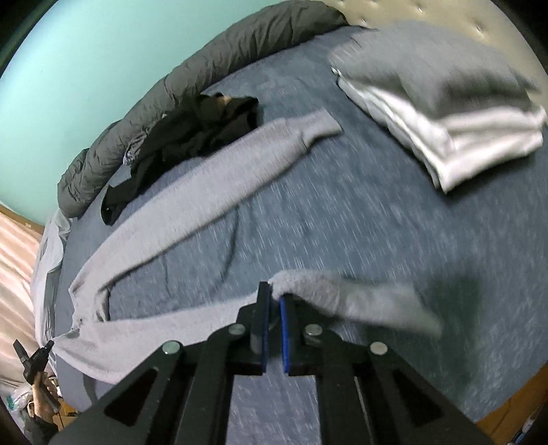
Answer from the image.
Need depth of the spot at pixel column 216, row 247 from the camera. (Unit: cm) Answer in JSON.
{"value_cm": 33.8}
Taking depth into account, what's the distance between the spot at pixel column 312, row 257 and the spot at pixel column 373, row 141? (Unit: cm) Answer in JSON.
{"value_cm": 20.4}
Is the spot at pixel column 241, row 357 nearer the camera than the spot at pixel column 155, row 177, or is it the reverse? Answer in JSON.
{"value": "spot at pixel column 241, row 357"}
Which one is less deep in the scene, the spot at pixel column 373, row 141 or the spot at pixel column 162, row 272? Answer in JSON.
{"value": "spot at pixel column 373, row 141"}
In terms of distance to the camera, which is greater: the spot at pixel column 312, row 257 or the spot at pixel column 98, row 249? Answer in JSON.
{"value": "spot at pixel column 98, row 249"}
